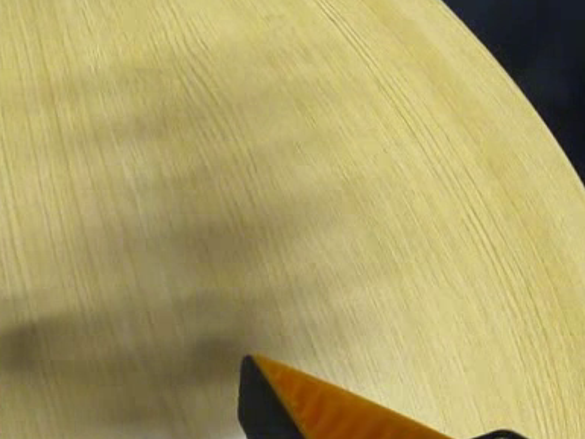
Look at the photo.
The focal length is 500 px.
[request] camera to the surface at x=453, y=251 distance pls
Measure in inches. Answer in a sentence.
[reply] It's roughly 11.5 inches from the lens.
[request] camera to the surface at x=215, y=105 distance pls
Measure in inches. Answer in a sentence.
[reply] It's roughly 12.1 inches from the lens.
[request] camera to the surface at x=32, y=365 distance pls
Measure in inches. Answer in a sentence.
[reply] It's roughly 8.8 inches from the lens.
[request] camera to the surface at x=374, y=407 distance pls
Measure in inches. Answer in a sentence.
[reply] It's roughly 5.0 inches from the lens.
